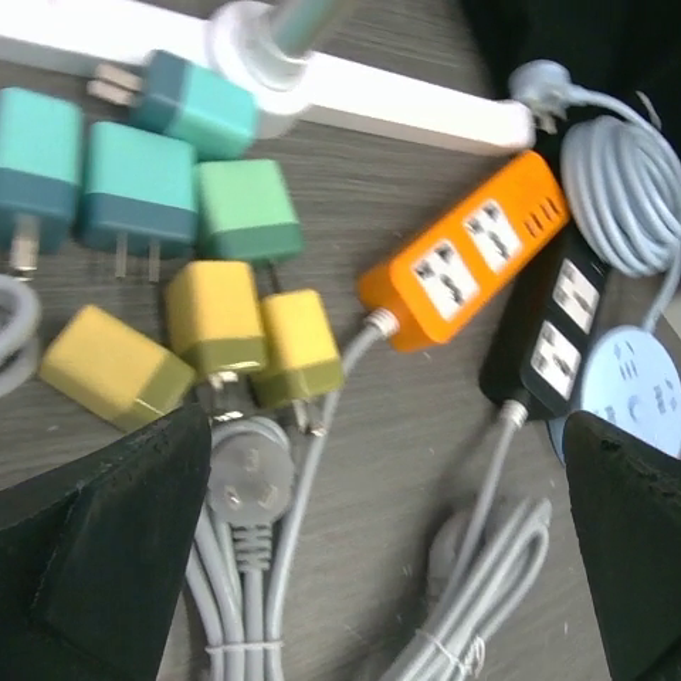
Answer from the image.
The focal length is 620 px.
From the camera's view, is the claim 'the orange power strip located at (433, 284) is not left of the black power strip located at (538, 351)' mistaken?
yes
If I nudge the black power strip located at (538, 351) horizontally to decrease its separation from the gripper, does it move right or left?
left
